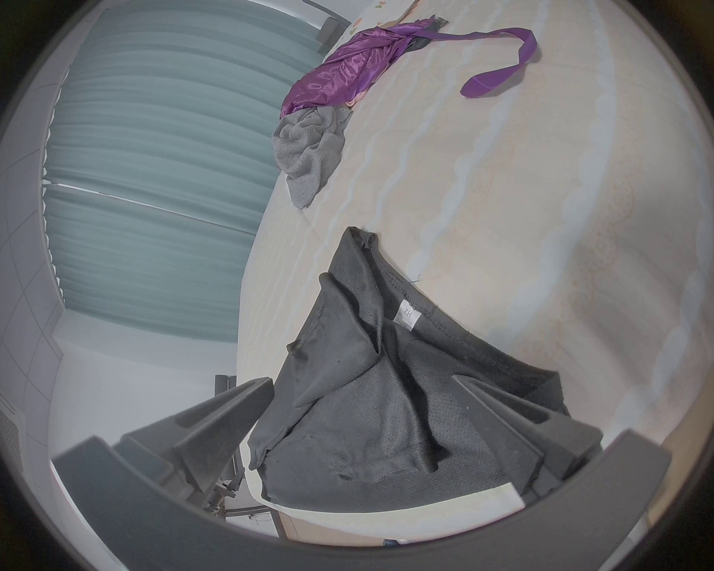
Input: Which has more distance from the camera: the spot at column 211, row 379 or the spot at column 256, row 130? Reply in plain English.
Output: The spot at column 211, row 379 sits farther back.
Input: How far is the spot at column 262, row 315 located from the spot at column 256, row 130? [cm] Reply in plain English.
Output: Close to 138.5 cm.
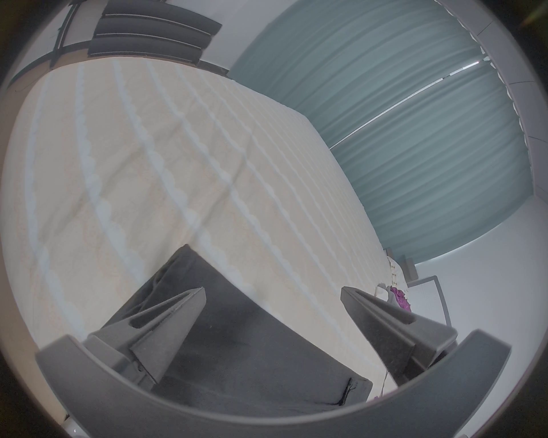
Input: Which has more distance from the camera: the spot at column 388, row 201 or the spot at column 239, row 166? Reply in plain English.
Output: The spot at column 388, row 201 sits farther back.
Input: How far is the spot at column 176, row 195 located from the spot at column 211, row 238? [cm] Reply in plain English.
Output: Close to 6.3 cm.
